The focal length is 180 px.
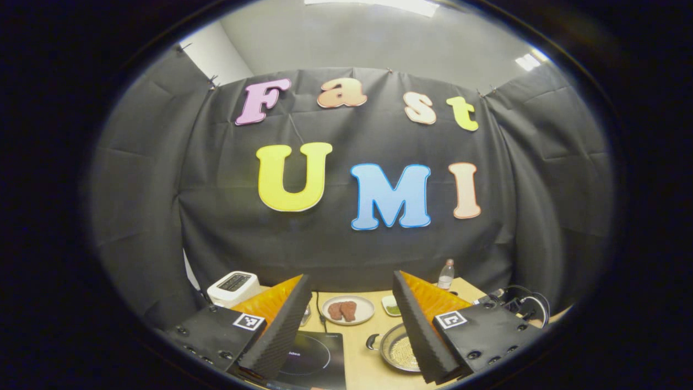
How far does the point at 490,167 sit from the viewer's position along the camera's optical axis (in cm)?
79.5

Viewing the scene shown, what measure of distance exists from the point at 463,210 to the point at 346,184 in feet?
2.014

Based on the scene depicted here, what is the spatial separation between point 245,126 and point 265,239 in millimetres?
658

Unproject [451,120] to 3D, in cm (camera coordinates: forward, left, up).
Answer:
(80.9, -60.6, 49.4)

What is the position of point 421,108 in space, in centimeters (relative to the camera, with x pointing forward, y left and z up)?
(81.2, -41.7, 55.4)

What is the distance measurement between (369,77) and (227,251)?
1345 millimetres

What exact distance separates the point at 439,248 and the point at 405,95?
3.158 feet

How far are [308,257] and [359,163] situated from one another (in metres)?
0.533

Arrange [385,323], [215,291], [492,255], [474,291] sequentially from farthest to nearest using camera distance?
[492,255], [474,291], [385,323], [215,291]

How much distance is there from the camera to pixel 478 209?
76.5 centimetres

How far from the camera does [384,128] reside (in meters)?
0.785

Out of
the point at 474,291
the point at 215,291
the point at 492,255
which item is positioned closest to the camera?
the point at 215,291

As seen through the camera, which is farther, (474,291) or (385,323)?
(474,291)

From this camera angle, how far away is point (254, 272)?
2.372 ft

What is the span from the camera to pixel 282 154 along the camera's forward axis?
2.469 ft

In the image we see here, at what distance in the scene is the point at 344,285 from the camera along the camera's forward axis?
757 millimetres

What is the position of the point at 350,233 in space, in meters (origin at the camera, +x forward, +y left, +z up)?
(0.754, -0.015, -0.193)

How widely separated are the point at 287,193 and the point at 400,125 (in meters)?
0.654

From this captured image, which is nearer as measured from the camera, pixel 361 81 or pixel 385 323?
pixel 385 323

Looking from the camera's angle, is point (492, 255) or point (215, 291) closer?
point (215, 291)

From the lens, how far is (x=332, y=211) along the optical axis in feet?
2.448

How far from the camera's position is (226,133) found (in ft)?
2.416

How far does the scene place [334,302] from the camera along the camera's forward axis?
2.047 ft
